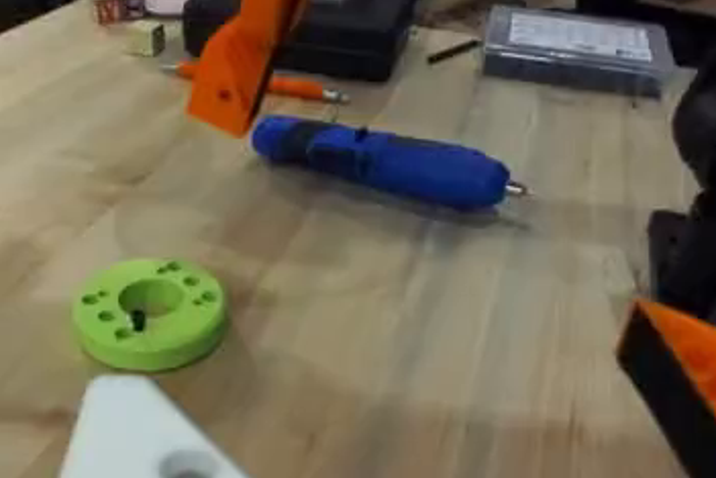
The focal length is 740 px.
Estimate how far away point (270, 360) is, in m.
0.42
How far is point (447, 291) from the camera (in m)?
0.49
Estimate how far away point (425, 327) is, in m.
0.46
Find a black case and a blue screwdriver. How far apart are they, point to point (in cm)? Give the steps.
Black case: at (345, 41), depth ~ 76.8 cm
Blue screwdriver: at (441, 174), depth ~ 55.0 cm
Gap in the image plane ~ 17.7 cm
Depth gap = 76.8 - 55.0 = 21.8 cm
Total distance = sqrt(gap in the image plane**2 + depth gap**2) = sqrt(17.7**2 + 21.8**2) = 28.1 cm
